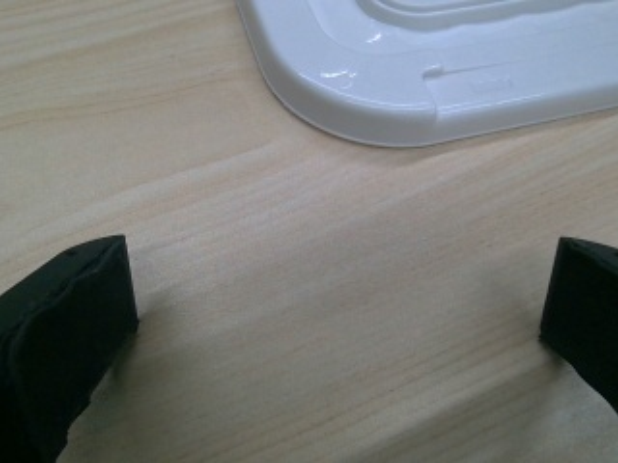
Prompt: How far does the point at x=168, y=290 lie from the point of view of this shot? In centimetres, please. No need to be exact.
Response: 10

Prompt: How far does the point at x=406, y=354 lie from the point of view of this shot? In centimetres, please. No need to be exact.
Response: 10

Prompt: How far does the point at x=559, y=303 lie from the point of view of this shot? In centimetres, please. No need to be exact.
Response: 8

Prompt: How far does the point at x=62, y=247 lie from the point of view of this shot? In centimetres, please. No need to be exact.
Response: 11

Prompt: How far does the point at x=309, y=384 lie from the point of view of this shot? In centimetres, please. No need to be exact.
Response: 9

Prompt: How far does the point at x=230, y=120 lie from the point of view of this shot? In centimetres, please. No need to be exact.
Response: 12

